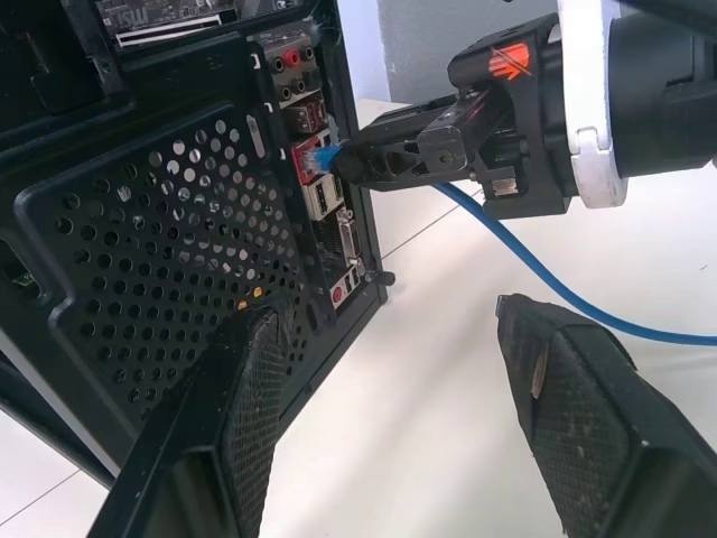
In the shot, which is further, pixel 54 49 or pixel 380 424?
pixel 380 424

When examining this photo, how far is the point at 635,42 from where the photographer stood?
114 mm

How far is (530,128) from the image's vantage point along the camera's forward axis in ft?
0.427

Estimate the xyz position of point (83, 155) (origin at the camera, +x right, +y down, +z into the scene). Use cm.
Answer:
(-8.3, -3.5, 13.3)

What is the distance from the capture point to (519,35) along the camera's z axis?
12.4 centimetres

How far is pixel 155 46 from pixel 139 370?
0.375 ft

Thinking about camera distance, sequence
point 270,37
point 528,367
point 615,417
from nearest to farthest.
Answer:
point 615,417, point 528,367, point 270,37

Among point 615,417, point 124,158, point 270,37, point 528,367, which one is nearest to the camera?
point 615,417

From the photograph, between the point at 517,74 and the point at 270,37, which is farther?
the point at 270,37

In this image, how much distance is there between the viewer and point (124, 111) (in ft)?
0.460

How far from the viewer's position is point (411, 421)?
0.229 meters

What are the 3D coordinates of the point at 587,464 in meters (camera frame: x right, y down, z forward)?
(0.034, 0.029, 0.065)

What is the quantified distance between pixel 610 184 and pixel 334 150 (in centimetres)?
12.3

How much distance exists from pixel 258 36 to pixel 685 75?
150 millimetres

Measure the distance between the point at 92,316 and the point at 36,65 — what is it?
0.075m

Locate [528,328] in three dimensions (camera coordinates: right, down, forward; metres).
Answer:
(0.033, 0.011, 0.086)

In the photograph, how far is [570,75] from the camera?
0.115 meters

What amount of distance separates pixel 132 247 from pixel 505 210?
0.421 ft

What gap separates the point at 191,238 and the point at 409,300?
173 millimetres

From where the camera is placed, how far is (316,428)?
23.7 cm

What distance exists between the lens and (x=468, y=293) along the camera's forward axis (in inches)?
11.96

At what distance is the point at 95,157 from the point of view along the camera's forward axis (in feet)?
0.445
